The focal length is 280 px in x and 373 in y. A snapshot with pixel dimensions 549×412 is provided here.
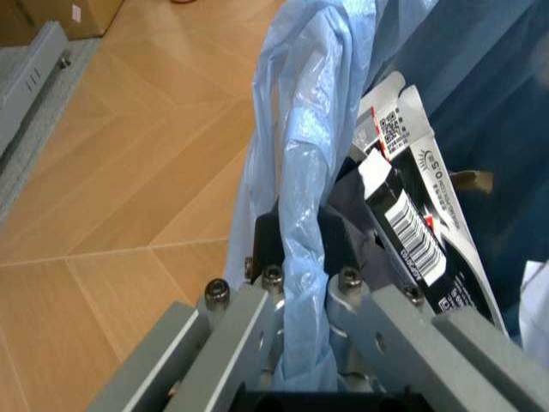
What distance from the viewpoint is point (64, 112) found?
0.935 m

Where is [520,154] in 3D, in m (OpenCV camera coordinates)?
(0.164, -0.027, 0.184)

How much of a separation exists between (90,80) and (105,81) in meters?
0.067

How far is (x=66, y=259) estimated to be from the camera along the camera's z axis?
25.37 inches

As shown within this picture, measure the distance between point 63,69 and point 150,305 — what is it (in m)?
0.924

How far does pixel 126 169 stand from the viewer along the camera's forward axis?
0.773 meters

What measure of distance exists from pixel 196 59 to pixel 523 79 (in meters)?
1.024

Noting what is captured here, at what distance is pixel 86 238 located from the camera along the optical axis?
2.196ft

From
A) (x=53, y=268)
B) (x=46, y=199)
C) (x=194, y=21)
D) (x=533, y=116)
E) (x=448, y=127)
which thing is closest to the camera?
(x=533, y=116)

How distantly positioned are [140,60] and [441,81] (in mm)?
1121

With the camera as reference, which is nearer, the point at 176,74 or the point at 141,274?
the point at 141,274

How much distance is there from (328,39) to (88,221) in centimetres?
76.3

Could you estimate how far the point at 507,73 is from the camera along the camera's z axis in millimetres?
178

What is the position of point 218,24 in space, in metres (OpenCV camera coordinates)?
(-0.225, -0.570, 1.150)

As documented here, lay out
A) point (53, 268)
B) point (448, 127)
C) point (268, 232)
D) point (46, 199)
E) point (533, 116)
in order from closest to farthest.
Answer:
point (268, 232) < point (533, 116) < point (448, 127) < point (53, 268) < point (46, 199)

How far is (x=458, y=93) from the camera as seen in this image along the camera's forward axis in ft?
0.646

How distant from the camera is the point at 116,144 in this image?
82.9 cm

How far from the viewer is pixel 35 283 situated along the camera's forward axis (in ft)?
2.035

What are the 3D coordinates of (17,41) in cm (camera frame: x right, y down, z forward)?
(-107.8, -52.9, 117.5)

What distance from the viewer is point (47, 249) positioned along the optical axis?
66.4cm

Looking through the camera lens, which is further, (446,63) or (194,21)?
(194,21)

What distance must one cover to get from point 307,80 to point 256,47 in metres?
0.984

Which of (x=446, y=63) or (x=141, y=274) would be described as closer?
(x=446, y=63)
